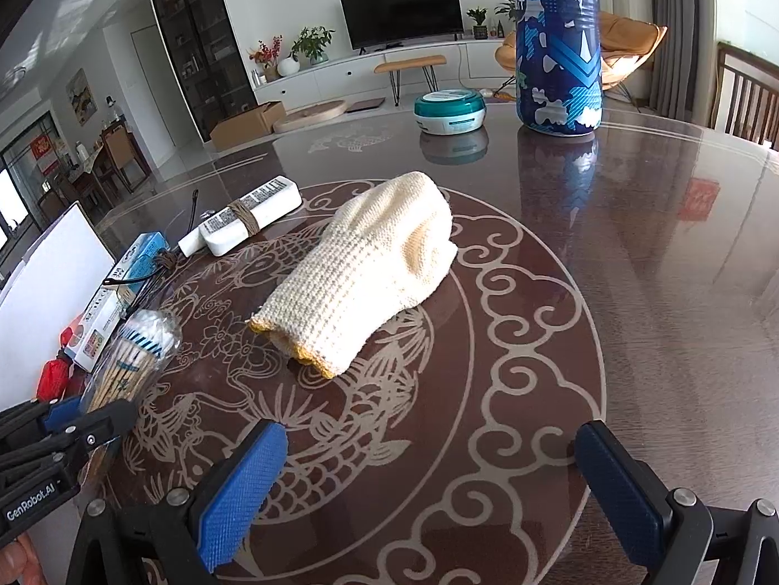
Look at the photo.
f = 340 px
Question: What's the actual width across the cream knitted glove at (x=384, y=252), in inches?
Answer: 2.0 inches

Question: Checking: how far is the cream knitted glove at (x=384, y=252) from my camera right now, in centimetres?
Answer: It's roughly 14.1 centimetres from the lens.

